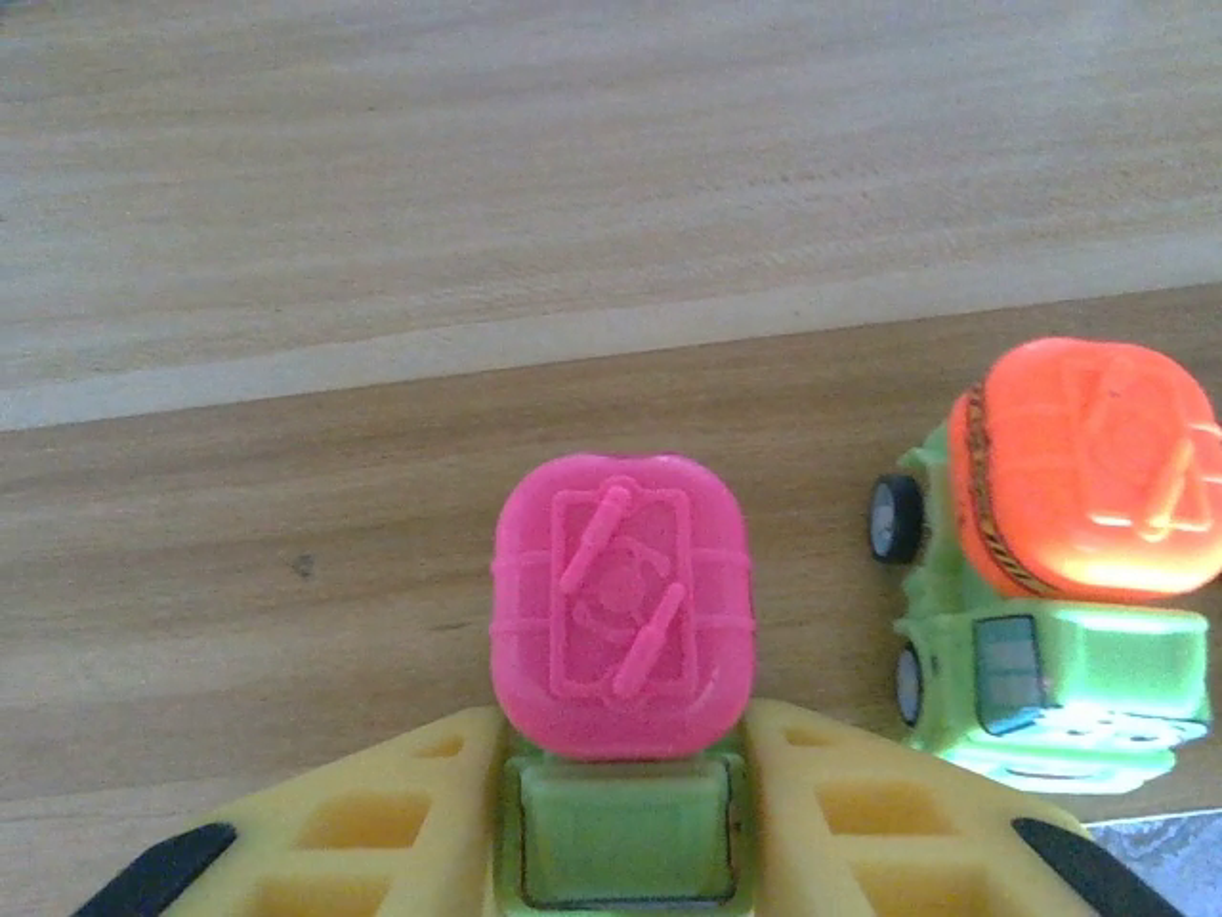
Compute the norm of the vector from the pink-topped toy near (621, 568) to the blocky plastic toy near (1058, 507).
[A] 1 cm
[B] 3 cm
[C] 5 cm
[D] 8 cm
C
Wider than 1 cm? I mean the pink-topped toy near (621, 568).
[A] Yes
[B] No
A
